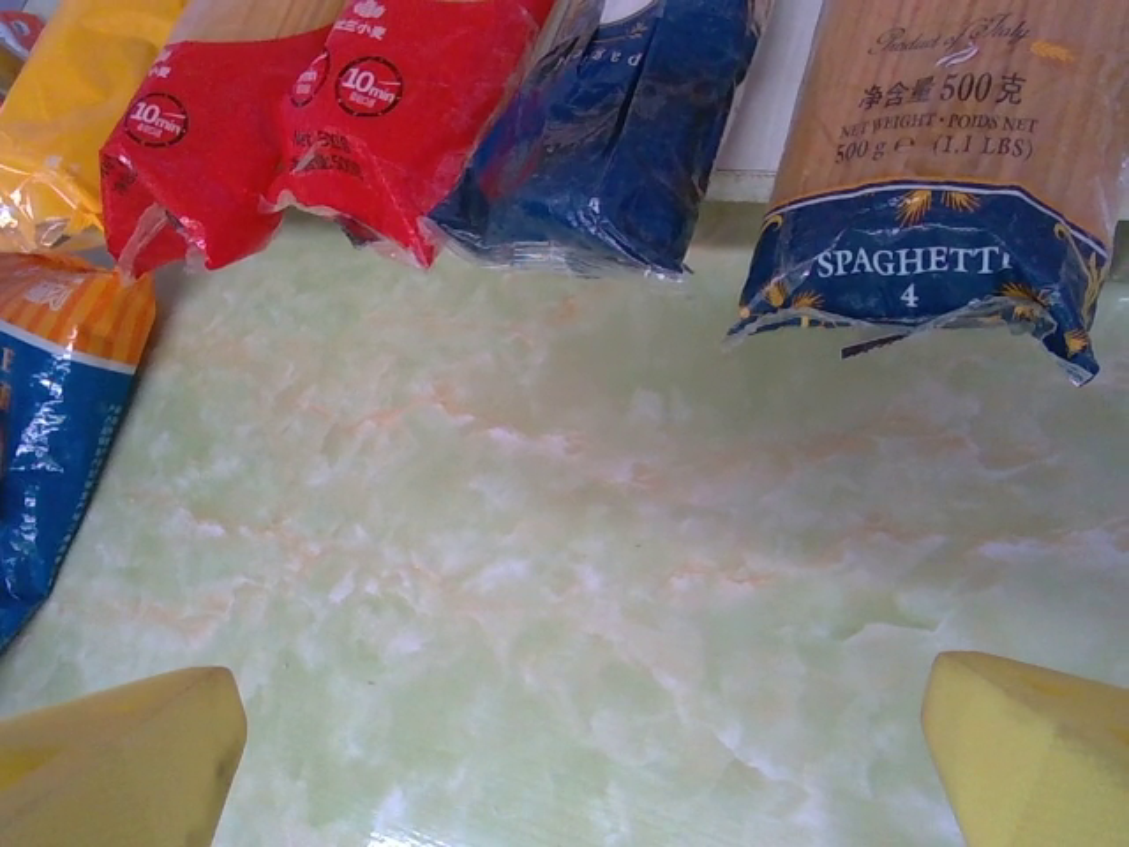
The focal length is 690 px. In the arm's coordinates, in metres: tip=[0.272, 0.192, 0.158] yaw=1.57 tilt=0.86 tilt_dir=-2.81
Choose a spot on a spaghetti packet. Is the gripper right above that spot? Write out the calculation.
Spaghetti packet: pixel (946, 194)
Going straight down, the gripper lands at: (744, 686)
Error right in the picture ≈ 0.068 m
Error up in the picture ≈ 0.095 m
Picture right, in the arm's axes = (cos(yaw), sin(yaw)) = (cos(1.57), sin(1.57)) = (0.001, 1.000)
Picture up, in the arm's axes = (-sin(yaw), cos(yaw)) = (-1.000, 0.001)
Move = error right * picture right + error up * picture up = 0.068 * (0.001, 1.000) + 0.095 * (-1.000, 0.001) = (-0.095, 0.068) m
Target = tip + move = (0.272, 0.192) + (-0.095, 0.068) = (0.177, 0.260) m
Distance to move = sqrt((-0.095)^2 + 0.068^2) = 0.117 m
Lined up (within 0.02 m)? 0.117 >= 0.02, so no
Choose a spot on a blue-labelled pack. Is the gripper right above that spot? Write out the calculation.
Blue-labelled pack: pixel (586, 180)
Going straight down, the gripper lands at: (744, 686)
Error right in the picture ≈ -0.009 m
Error up in the picture ≈ 0.119 m
Picture right, in the arm's axes = (cos(yaw), sin(yaw)) = (cos(1.57), sin(1.57)) = (0.001, 1.000)
Picture up, in the arm's axes = (-sin(yaw), cos(yaw)) = (-1.000, 0.001)
Move = error right * picture right + error up * picture up = -0.009 * (0.001, 1.000) + 0.119 * (-1.000, 0.001) = (-0.119, -0.009) m
Target = tip + move = (0.272, 0.192) + (-0.119, -0.009) = (0.153, 0.183) m
Distance to move = sqrt((-0.119)^2 + (-0.009)^2) = 0.119 m
Lined up (within 0.02 m)? 0.119 >= 0.02, so no
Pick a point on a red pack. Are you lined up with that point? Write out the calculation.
Red pack: pixel (385, 115)
Going straight down, the gripper lands at: (744, 686)
Error right in the picture ≈ -0.072 m
Error up in the picture ≈ 0.164 m
Picture right, in the arm's axes = (cos(yaw), sin(yaw)) = (cos(1.57), sin(1.57)) = (0.001, 1.000)
Picture up, in the arm's axes = (-sin(yaw), cos(yaw)) = (-1.000, 0.001)
Move = error right * picture right + error up * picture up = -0.072 * (0.001, 1.000) + 0.164 * (-1.000, 0.001) = (-0.164, -0.072) m
Target = tip + move = (0.272, 0.192) + (-0.164, -0.072) = (0.108, 0.120) m
Distance to move = sqrt((-0.164)^2 + (-0.072)^2) = 0.179 m
Lined up (within 0.02 m)? 0.179 >= 0.02, so no
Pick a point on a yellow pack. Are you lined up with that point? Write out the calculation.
Yellow pack: pixel (96, 52)
Going straight down, the gripper lands at: (744, 686)
Error right in the picture ≈ -0.216 m
Error up in the picture ≈ 0.249 m
Picture right, in the arm's axes = (cos(yaw), sin(yaw)) = (cos(1.57), sin(1.57)) = (0.001, 1.000)
Picture up, in the arm's axes = (-sin(yaw), cos(yaw)) = (-1.000, 0.001)
Move = error right * picture right + error up * picture up = -0.216 * (0.001, 1.000) + 0.249 * (-1.000, 0.001) = (-0.249, -0.216) m
Target = tip + move = (0.272, 0.192) + (-0.249, -0.216) = (0.023, -0.024) m
Distance to move = sqrt((-0.249)^2 + (-0.216)^2) = 0.330 m
Lined up (within 0.02 m)? 0.330 >= 0.02, so no
